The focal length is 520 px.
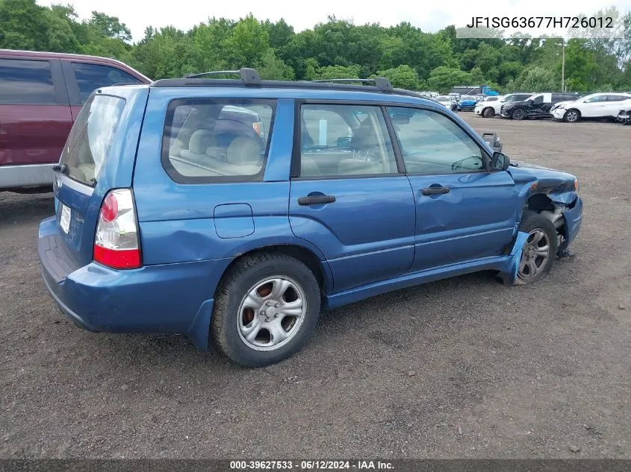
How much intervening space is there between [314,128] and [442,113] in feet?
4.03

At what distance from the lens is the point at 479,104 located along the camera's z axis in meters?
34.0

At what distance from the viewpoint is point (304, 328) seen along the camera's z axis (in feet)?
11.0

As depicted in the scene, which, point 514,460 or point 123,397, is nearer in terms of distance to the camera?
point 514,460

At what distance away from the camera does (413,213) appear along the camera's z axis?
12.0ft

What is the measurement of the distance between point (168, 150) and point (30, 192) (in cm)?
505

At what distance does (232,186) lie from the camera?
2.95m

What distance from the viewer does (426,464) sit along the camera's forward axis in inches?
96.0

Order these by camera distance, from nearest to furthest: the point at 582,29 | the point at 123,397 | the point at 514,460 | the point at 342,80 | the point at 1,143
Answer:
the point at 514,460, the point at 123,397, the point at 342,80, the point at 1,143, the point at 582,29

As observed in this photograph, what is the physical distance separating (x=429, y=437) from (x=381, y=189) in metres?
1.60

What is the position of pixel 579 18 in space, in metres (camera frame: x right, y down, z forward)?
(17.85, -14.72, 35.16)

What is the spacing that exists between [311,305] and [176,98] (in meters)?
1.49

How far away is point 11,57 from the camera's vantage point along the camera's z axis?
20.2 feet

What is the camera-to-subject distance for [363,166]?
3.54m

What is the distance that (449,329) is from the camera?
3818 millimetres

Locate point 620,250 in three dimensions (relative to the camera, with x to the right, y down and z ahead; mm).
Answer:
(3388, 158, 5789)

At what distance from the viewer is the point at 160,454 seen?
247cm

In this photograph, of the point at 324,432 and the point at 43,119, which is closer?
the point at 324,432

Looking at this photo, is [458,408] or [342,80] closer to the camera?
[458,408]

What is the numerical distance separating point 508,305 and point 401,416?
1.90 metres

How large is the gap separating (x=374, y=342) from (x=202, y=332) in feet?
4.08

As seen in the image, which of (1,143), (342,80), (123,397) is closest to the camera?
(123,397)

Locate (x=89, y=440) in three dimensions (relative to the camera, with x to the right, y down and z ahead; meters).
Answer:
(-1.11, 1.00, 2.56)
